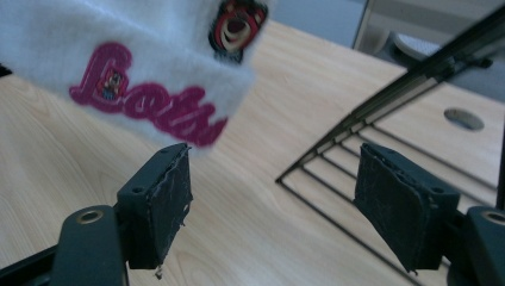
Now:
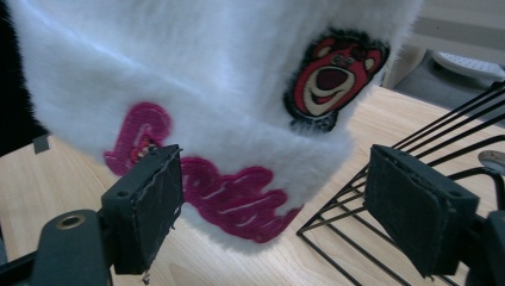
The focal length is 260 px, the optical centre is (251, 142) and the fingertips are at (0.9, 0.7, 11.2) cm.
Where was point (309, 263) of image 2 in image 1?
[288, 208]
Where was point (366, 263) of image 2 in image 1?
[345, 208]
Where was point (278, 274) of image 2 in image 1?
[257, 220]
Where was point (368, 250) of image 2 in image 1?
[347, 194]
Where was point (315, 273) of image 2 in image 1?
[294, 217]
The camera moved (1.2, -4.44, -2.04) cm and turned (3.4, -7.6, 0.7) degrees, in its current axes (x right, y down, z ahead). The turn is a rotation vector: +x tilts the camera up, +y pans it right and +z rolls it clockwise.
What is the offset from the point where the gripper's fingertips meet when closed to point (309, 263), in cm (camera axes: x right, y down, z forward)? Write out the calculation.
In image 1: (288, 208)
Lens distortion: small
With the camera's turn undone = (288, 208) rotated by (-3.4, 7.6, -0.7) degrees = (326, 226)
Shift in y = 226 - 263 = -37 px
Pixels from centre = 226 - 142 = 84 px
Depth = (focal length * move down - pixels from centre * move ahead) / shift = (260 * (-4.44) - 84 * (-2.04)) / (-37) = (-1154.4 - (-171.36)) / (-37) = -983.04 / (-37) = 26.6 cm
Right of the camera ≈ 5.9 cm
Down from the camera ≈ 12.5 cm
Offset = (right, down, depth) - fingertips = (5.9, 12.5, 26.6) - (0.9, 0.7, 11.2) = (5.0, 11.8, 15.4) cm
If I closed now, would that point be between the fingertips? no
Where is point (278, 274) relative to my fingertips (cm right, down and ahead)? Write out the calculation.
In image 1: (257, 220)
Lens distortion: small
With the camera's turn undone = (257, 220) rotated by (-3.4, 7.6, -0.7) degrees = (293, 238)
Shift in y = 238 - 274 = -36 px
Pixels from centre = 238 - 142 = 96 px
Depth = (focal length * move down - pixels from centre * move ahead) / shift = (260 * (-4.44) - 96 * (-2.04)) / (-36) = (-1154.4 - (-195.84)) / (-36) = -958.56 / (-36) = 26.6 cm
Right of the camera ≈ 2.7 cm
Down from the camera ≈ 13.7 cm
Offset = (right, down, depth) - fingertips = (2.7, 13.7, 26.6) - (0.9, 0.7, 11.2) = (1.8, 13.0, 15.4) cm
If I closed now, would that point be between the fingertips? no
